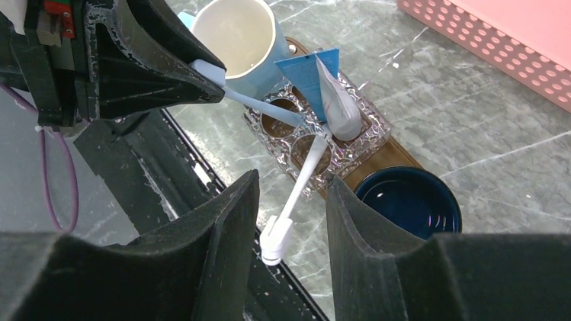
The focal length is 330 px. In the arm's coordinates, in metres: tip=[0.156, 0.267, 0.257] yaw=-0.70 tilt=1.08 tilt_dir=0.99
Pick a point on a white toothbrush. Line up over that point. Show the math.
White toothbrush: at (206, 69)
Spot straight below the gripper: (345, 192)
Offset right in the picture ≈ -0.070 m
Offset up in the picture ≈ 0.077 m
Picture right, in the arm's axes = (cos(yaw), sin(yaw)) = (cos(-0.70), sin(-0.70)) = (0.765, -0.644)
Picture up, in the arm's axes = (-sin(yaw), cos(yaw)) = (0.644, 0.765)
Move = offset right × picture right + offset up × picture up = -0.070 × (0.765, -0.644) + 0.077 × (0.644, 0.765) = (-0.004, 0.104) m
Goal = tip + move = (0.156, 0.267) + (-0.004, 0.104) = (0.152, 0.371) m
Distance to move = √((-0.004)² + 0.104²) = 0.104 m
Lined up before moving (within 0.02 m)? 0.104 ≥ 0.02, so no
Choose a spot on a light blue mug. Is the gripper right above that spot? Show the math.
Light blue mug: at (235, 27)
Spot straight below the gripper: (345, 192)
Offset right in the picture ≈ -0.092 m
Offset up in the picture ≈ 0.159 m
Picture right, in the arm's axes = (cos(yaw), sin(yaw)) = (cos(-0.70), sin(-0.70)) = (0.765, -0.644)
Picture up, in the arm's axes = (-sin(yaw), cos(yaw)) = (0.644, 0.765)
Move = offset right × picture right + offset up × picture up = -0.092 × (0.765, -0.644) + 0.159 × (0.644, 0.765) = (0.032, 0.181) m
Goal = tip + move = (0.156, 0.267) + (0.032, 0.181) = (0.188, 0.448) m
Distance to move = √(0.032² + 0.181²) = 0.184 m
Lined up (within 0.02 m)? 0.184 ≥ 0.02, so no
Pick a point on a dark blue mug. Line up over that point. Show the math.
Dark blue mug: at (401, 190)
Spot straight below the gripper: (345, 192)
Offset right in the picture ≈ 0.061 m
Offset up in the picture ≈ 0.000 m
Picture right, in the arm's axes = (cos(yaw), sin(yaw)) = (cos(-0.70), sin(-0.70)) = (0.765, -0.644)
Picture up, in the arm's axes = (-sin(yaw), cos(yaw)) = (0.644, 0.765)
Move = offset right × picture right + offset up × picture up = 0.061 × (0.765, -0.644) + 0.000 × (0.644, 0.765) = (0.047, -0.039) m
Goal = tip + move = (0.156, 0.267) + (0.047, -0.039) = (0.203, 0.228) m
Distance to move = √(0.047² + (-0.039)²) = 0.061 m
Lined up before moving (within 0.02 m)? 0.061 ≥ 0.02, so no
